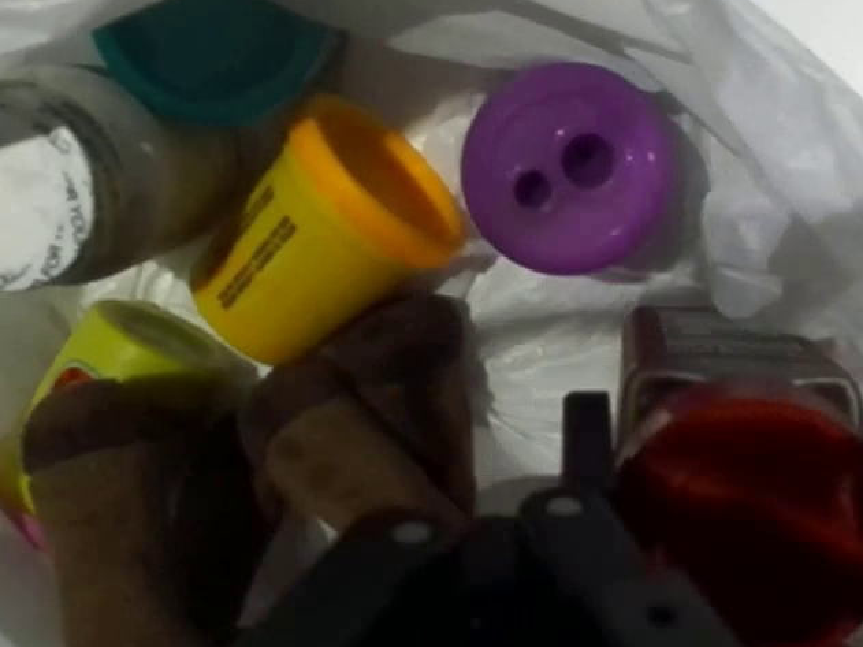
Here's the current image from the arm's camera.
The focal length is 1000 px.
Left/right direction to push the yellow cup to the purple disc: right.
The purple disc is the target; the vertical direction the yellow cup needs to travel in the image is up.
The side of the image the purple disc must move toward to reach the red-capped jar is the right.
